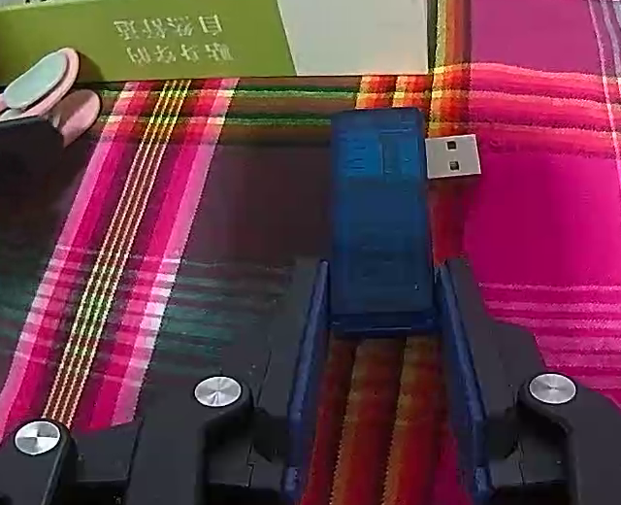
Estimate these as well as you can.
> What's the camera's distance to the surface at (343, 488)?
Roughly 0.114 m.
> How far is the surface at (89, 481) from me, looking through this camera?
Looks like 0.072 m.
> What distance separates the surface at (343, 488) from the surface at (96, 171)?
It's about 0.108 m.
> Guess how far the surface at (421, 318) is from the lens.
Depth: 0.115 m.
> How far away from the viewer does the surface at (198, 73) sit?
The surface at (198, 73) sits about 0.169 m away.
